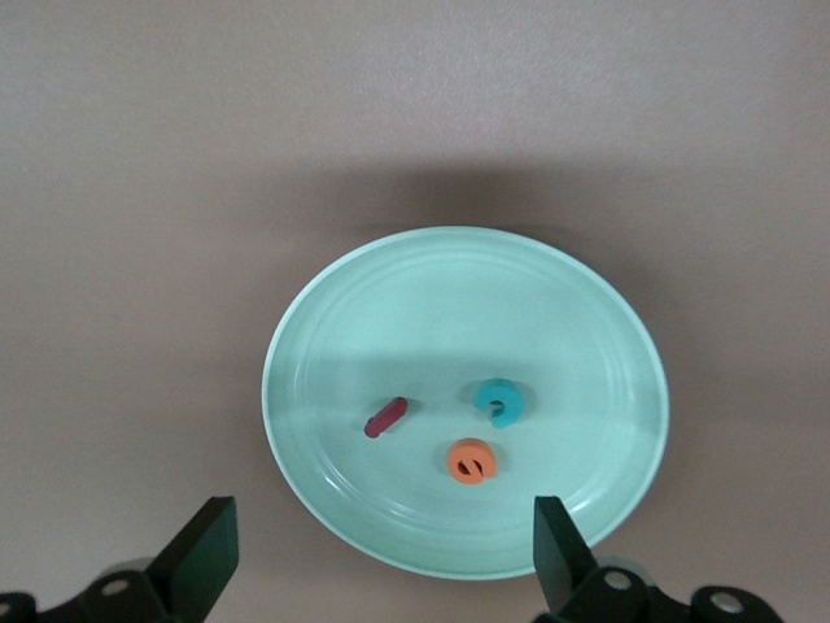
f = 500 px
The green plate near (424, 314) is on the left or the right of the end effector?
right
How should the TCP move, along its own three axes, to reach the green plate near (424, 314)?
1.3 cm to the right, 5.6 cm up and 9.1 cm forward
